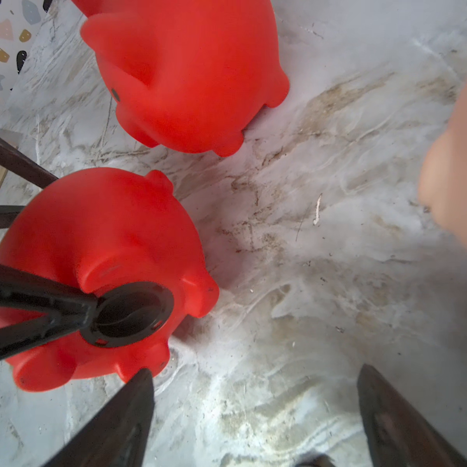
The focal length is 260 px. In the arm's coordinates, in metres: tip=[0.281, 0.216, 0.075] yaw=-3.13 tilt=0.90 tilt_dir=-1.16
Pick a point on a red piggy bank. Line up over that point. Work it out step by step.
Red piggy bank: at (187, 57)
Going straight down, the gripper lands at: (305, 363)
Offset right in the picture ~ -0.028 m
Offset up in the picture ~ 0.137 m
Picture right, in the arm's axes = (cos(yaw), sin(yaw)) = (cos(-3.13), sin(-3.13)) = (-1.000, -0.012)
Picture up, in the arm's axes = (-sin(yaw), cos(yaw)) = (0.012, -1.000)
Move = offset right * picture right + offset up * picture up = -0.028 * (-1.000, -0.012) + 0.137 * (0.012, -1.000) = (0.030, -0.137) m
Target = tip + move = (0.281, 0.216) + (0.030, -0.137) = (0.311, 0.079) m
Length of the move = sqrt(0.030**2 + (-0.137)**2) = 0.140 m
Lined up to begin with (within 0.02 m)? 0.140 >= 0.02, so no
